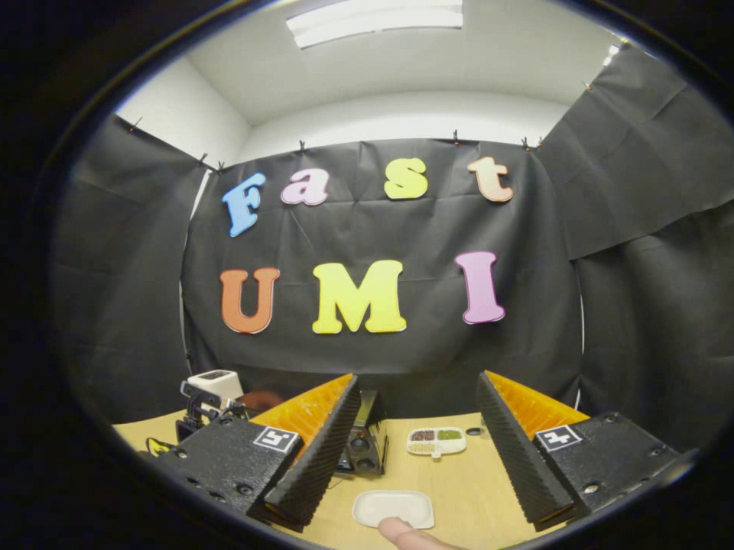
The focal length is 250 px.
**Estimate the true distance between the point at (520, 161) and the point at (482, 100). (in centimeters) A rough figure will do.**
It comes to 88 cm.

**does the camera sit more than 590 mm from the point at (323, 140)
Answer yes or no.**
Yes.

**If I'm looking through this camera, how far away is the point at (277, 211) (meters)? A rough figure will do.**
Its depth is about 1.05 m.

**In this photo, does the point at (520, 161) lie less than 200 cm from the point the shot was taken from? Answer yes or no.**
Yes.

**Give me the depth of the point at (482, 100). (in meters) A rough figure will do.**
1.20 m, roughly.

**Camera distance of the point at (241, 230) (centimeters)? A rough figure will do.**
Approximately 102 cm.

